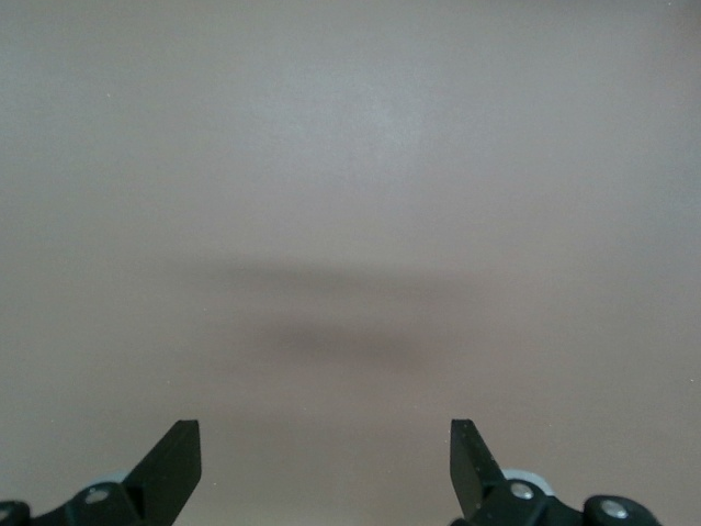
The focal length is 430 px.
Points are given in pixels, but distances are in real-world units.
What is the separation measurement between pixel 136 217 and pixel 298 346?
0.264 m

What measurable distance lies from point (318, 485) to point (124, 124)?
546 millimetres

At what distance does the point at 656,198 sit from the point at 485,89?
25.7 centimetres

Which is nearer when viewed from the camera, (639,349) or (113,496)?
(113,496)

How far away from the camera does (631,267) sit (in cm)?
54.4

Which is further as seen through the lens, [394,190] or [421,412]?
[421,412]

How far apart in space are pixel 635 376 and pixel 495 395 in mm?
193

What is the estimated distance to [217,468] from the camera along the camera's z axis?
600 millimetres

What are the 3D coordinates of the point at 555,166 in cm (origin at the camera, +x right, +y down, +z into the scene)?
(25.3, -11.9, 52.1)

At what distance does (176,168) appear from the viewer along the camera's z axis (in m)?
0.526

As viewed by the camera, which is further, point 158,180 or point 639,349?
point 639,349

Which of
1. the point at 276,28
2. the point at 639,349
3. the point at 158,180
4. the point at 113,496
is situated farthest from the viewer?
the point at 639,349

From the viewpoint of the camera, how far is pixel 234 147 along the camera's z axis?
0.520 metres

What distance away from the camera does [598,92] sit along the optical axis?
1.657 ft

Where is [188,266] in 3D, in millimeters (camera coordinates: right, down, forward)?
(-209, 4, 548)

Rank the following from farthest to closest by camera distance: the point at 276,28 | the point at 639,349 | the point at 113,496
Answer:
the point at 639,349 > the point at 276,28 > the point at 113,496

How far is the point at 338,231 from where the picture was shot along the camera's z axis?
0.538 metres

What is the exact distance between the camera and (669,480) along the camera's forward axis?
1.968ft

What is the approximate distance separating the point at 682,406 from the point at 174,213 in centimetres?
73.2

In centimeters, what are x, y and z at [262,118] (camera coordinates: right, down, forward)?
(-10.6, -17.4, 51.3)

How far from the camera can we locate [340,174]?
525 millimetres

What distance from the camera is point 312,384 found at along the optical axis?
57.6cm

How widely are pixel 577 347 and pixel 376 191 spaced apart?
341 millimetres
